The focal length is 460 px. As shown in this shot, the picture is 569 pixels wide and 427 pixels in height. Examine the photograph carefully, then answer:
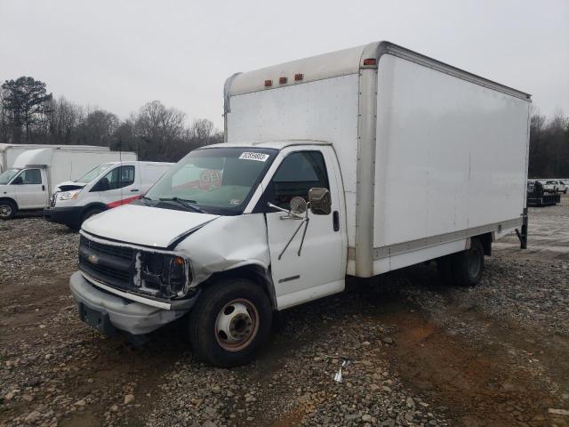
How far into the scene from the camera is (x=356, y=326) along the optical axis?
536cm

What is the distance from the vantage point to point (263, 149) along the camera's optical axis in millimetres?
4742

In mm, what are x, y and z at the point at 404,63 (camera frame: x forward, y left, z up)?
(5191, -1358, 1701)

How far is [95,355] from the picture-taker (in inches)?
176

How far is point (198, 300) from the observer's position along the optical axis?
154 inches

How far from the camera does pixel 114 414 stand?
11.5 feet

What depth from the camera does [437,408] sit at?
12.1 feet

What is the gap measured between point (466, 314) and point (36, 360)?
5091 millimetres

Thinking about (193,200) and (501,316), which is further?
(501,316)

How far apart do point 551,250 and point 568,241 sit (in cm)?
213

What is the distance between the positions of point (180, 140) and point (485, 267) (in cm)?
4873

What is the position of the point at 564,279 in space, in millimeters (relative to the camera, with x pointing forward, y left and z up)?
(7984, -4899, -1157)

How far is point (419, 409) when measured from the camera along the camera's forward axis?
12.0 feet

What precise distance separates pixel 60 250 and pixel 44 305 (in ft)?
14.6

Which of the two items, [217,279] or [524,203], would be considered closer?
[217,279]

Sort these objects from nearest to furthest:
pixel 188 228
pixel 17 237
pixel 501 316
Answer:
1. pixel 188 228
2. pixel 501 316
3. pixel 17 237

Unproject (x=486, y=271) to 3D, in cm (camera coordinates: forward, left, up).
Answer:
(867, -384, -110)

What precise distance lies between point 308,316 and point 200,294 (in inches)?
81.5

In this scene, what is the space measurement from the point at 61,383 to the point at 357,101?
3.90 metres

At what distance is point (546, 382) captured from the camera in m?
4.18

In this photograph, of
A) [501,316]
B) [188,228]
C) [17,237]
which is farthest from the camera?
[17,237]

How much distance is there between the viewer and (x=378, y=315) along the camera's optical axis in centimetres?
580

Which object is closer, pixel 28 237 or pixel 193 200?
pixel 193 200
